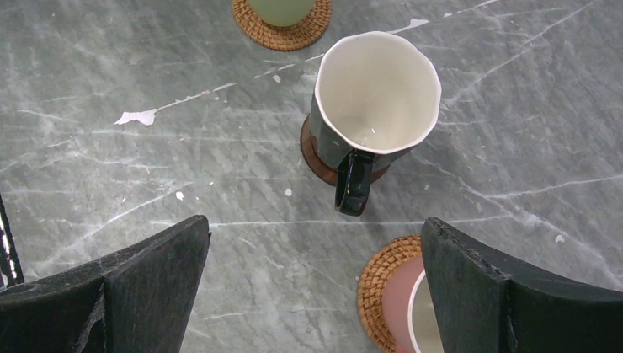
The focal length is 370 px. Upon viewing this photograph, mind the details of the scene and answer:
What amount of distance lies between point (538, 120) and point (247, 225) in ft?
1.03

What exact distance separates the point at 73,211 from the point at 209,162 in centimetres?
11.8

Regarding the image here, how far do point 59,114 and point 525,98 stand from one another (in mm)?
454

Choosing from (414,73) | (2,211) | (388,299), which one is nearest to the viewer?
(414,73)

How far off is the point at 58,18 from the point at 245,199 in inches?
9.81

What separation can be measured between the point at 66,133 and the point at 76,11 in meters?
0.12

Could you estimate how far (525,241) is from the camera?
33.9cm

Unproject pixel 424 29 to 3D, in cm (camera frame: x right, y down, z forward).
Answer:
(12.1, -15.7, 38.4)

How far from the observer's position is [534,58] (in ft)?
1.27

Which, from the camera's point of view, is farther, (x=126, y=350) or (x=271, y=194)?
(x=271, y=194)

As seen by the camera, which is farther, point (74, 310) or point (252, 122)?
point (252, 122)

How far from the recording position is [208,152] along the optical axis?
33.5 centimetres

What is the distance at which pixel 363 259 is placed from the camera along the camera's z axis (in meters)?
0.32

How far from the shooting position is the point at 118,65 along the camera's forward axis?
348mm

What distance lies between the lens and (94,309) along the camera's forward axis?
80 millimetres

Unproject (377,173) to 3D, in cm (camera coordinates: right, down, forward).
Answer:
(6.2, -0.3, 33.9)

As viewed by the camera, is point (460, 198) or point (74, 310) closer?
point (74, 310)

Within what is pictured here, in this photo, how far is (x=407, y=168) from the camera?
346 millimetres

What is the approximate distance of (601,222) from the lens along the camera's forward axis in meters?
0.35

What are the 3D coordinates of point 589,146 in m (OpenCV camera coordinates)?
(0.293, -0.032, 0.368)

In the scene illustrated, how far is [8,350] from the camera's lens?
0.06 metres

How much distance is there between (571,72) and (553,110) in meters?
0.06

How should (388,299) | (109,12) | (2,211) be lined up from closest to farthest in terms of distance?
(388,299), (2,211), (109,12)
